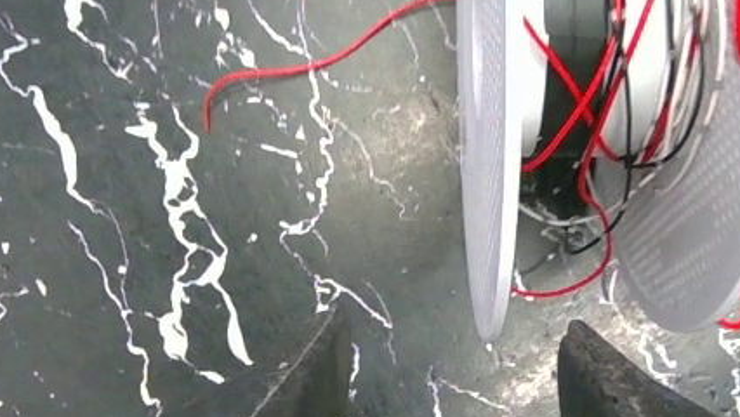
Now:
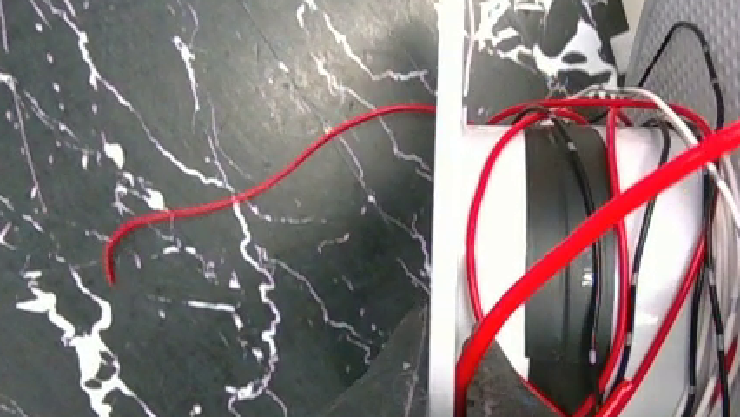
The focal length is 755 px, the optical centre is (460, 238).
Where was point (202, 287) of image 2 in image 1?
[273, 134]
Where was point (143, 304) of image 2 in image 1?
[225, 142]
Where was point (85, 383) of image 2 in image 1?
[168, 201]
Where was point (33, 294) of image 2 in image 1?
[140, 121]
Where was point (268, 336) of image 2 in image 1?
[321, 183]
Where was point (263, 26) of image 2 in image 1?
out of view
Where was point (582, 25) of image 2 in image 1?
out of view
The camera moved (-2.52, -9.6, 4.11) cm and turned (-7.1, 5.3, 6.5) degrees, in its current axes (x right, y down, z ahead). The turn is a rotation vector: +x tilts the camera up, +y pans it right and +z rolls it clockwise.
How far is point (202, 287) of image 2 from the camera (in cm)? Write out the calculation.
Match in image 1: (273, 134)
Lens distortion: small
Without the rotation = (273, 134) rotated by (7.1, -5.3, -6.5) degrees = (175, 60)
Shift in y = 60 - 287 = -227 px
Pixels from centre = 60 - 238 = -178 px
Depth = (focal length · move down - pixels from centre · move ahead) / shift = (755 · (-9.6) - (-178) · 4.11) / (-227) = (-7248 - (-731.58)) / (-227) = -6516.42 / (-227) = 28.7 cm
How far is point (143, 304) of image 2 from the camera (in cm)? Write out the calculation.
Match in image 1: (225, 142)
Lens distortion: small
Without the rotation = (225, 142) rotated by (7.1, -5.3, -6.5) degrees = (124, 73)
Shift in y = 73 - 304 = -231 px
Pixels from centre = 73 - 238 = -165 px
Depth = (focal length · move down - pixels from centre · move ahead) / shift = (755 · (-9.6) - (-165) · 4.11) / (-231) = (-7248 - (-678.15)) / (-231) = -6569.85 / (-231) = 28.4 cm
